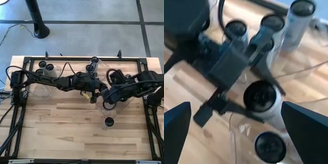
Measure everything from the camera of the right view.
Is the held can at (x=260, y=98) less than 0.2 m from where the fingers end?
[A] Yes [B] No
A
